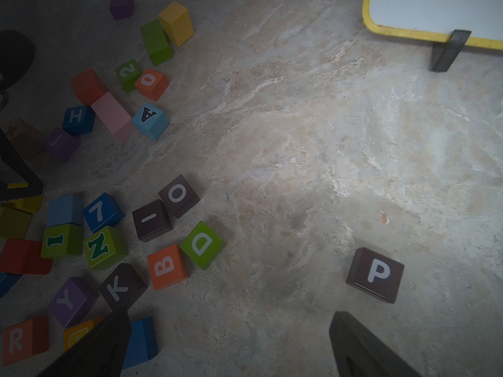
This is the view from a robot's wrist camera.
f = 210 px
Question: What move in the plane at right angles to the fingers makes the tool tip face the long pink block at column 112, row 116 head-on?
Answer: Left by 145 millimetres / up by 58 millimetres

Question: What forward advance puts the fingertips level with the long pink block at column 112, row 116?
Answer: Approx. 212 millimetres

